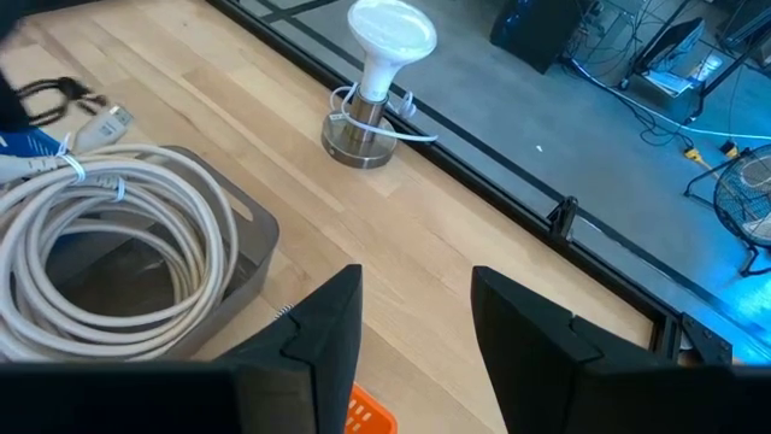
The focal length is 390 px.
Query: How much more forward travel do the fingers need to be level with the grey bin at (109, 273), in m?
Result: 0.20 meters.
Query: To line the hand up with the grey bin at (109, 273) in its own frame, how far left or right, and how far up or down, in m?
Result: Left by 0.25 meters, then down by 0.11 meters.
